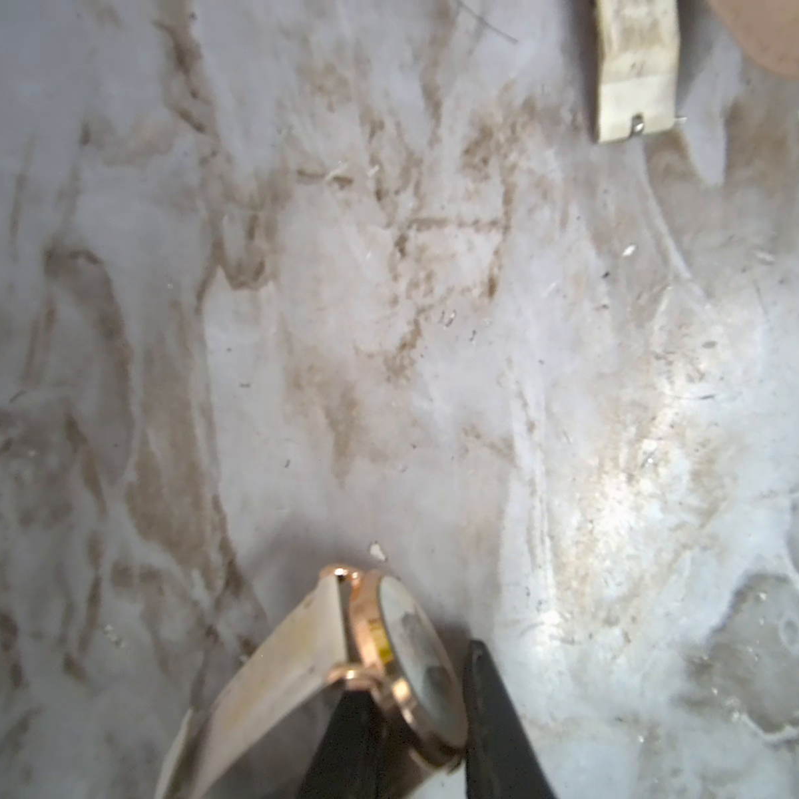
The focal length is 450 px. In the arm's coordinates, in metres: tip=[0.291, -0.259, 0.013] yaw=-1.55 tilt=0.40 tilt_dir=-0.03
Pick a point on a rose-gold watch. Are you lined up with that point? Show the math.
Rose-gold watch: pixel (407, 664)
Spot straight below the gripper: (416, 669)
Gap right in the picture ≈ -0.002 m
Gap up in the picture ≈ 0.013 m
Picture right, in the arm's axes = (cos(yaw), sin(yaw)) = (cos(-1.55), sin(-1.55)) = (0.021, -1.000)
Picture up, in the arm's axes = (-sin(yaw), cos(yaw)) = (1.000, 0.021)
Move = gap right × picture right + gap up × picture up = -0.002 × (0.021, -1.000) + 0.013 × (1.000, 0.021) = (0.013, 0.002) m
New position = tip + move = (0.291, -0.259) + (0.013, 0.002) = (0.304, -0.257) m
Distance to move = √(0.013² + 0.002²) = 0.013 m
Lined up (within 0.02 m)? 0.013 < 0.02, so yes
